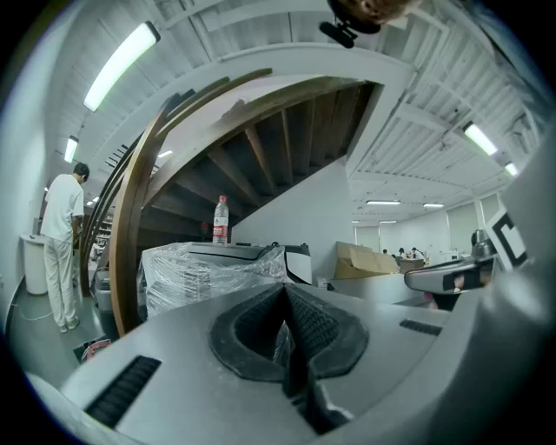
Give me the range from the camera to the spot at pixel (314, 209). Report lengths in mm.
1777 mm.

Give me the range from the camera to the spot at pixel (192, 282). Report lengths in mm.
378 mm.

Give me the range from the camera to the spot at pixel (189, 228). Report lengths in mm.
1257 mm.

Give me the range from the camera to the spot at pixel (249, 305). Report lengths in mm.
73 mm.

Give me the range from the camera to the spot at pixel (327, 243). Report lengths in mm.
1724 mm.

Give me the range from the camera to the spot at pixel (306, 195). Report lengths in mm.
1799 mm.

